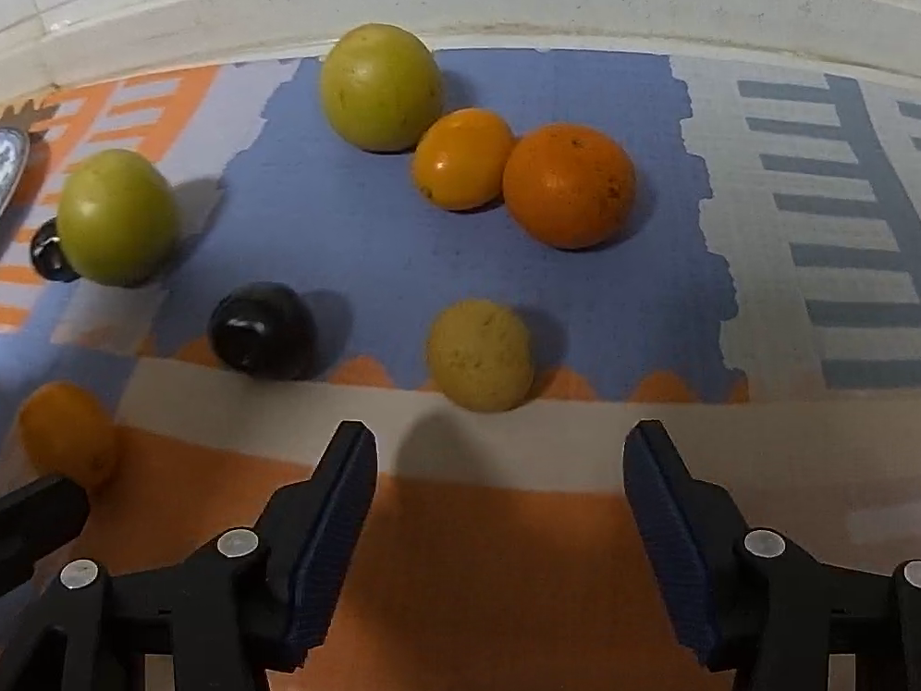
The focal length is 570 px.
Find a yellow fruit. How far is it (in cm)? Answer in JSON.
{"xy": [478, 351], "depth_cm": 13.4}
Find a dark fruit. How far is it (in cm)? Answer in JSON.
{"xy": [262, 334], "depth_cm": 14.1}
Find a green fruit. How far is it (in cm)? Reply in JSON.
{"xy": [380, 75], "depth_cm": 19.1}
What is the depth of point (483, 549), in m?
0.123
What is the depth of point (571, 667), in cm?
10.3
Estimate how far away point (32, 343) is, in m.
0.167
